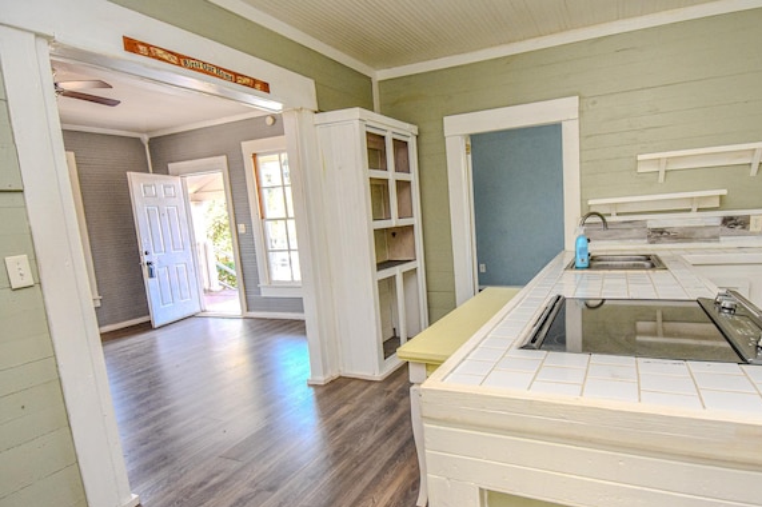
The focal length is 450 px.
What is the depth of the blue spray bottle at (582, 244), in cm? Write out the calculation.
Edges: (582, 224), (582, 269)
True size ~ 24.3 cm
Apparent size = 269 - 224 = 45 px
Distance = focal length * true size / apparent size = 450 * 24.3 / 45 = 243.0 cm
